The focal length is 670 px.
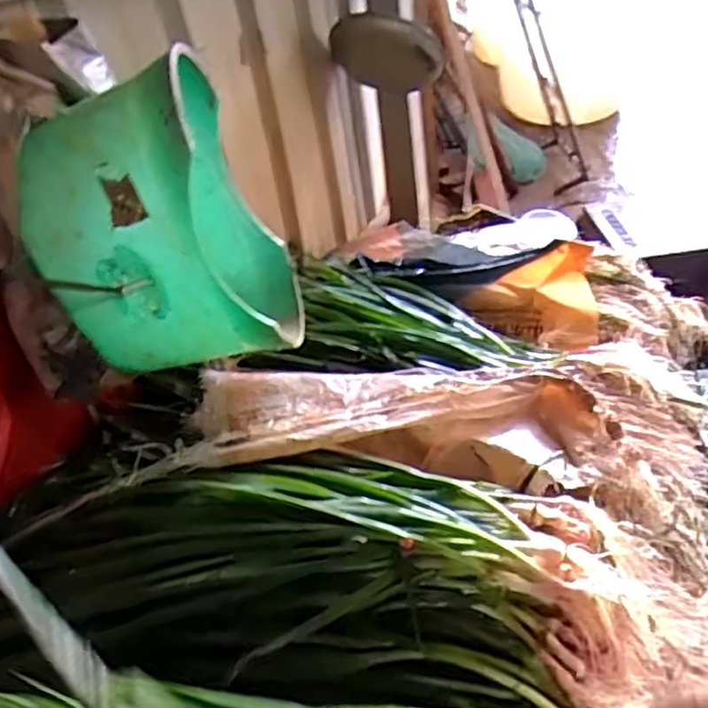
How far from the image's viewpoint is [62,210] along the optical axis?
592 millimetres

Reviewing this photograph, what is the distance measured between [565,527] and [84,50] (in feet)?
2.193

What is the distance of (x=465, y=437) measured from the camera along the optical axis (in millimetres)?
692

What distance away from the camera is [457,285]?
107.0cm

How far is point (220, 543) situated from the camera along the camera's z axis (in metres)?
0.565

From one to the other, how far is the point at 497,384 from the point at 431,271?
0.425 metres

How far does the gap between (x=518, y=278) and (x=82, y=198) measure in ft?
2.200

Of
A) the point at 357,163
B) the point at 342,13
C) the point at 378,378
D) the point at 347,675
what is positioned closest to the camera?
the point at 347,675

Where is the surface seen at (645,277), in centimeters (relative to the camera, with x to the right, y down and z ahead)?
(51.5, -13.6, 117.0)

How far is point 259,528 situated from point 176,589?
8.1 centimetres

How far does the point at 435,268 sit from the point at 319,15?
24.88 inches

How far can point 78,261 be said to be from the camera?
0.610 m

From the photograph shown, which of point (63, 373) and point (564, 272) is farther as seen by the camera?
point (564, 272)

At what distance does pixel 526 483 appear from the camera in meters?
0.629

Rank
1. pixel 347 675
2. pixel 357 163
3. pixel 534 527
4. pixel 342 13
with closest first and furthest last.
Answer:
pixel 347 675 < pixel 534 527 < pixel 342 13 < pixel 357 163

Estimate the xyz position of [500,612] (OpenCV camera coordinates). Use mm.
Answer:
(118, 208, 538)

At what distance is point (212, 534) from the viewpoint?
57.2 centimetres

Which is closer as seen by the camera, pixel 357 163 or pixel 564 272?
pixel 564 272

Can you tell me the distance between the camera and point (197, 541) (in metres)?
0.572

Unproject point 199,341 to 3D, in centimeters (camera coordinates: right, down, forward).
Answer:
(-15.4, -1.3, 67.4)

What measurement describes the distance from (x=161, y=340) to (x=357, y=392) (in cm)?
21.9

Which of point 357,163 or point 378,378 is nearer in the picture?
point 378,378

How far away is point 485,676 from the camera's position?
1.687 ft
